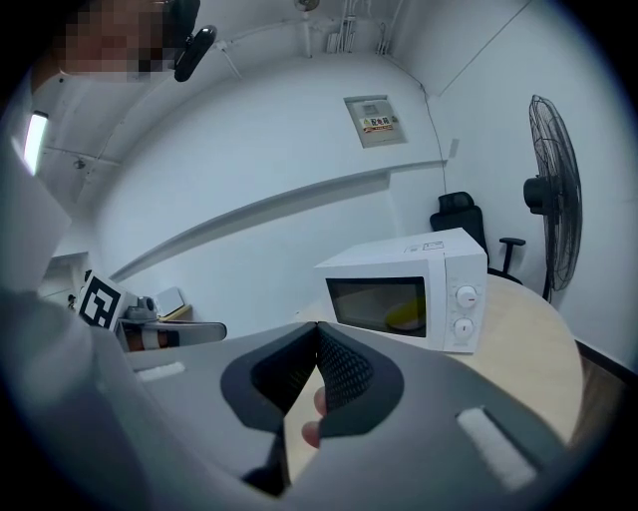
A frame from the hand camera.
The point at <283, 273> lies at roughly 135.2 cm from the camera.
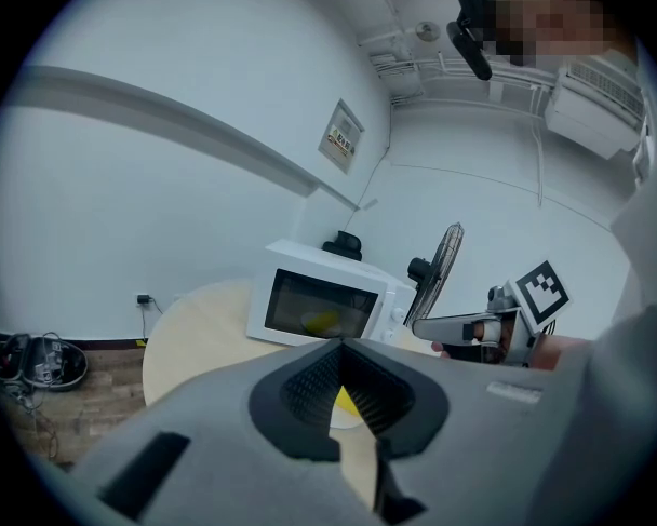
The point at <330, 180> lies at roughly 134.2 cm from the camera.
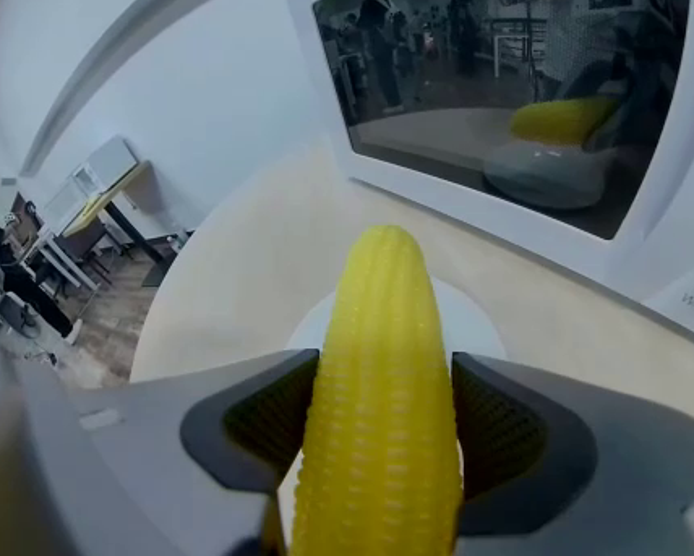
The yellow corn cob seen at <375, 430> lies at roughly 7.0 cm from the camera.
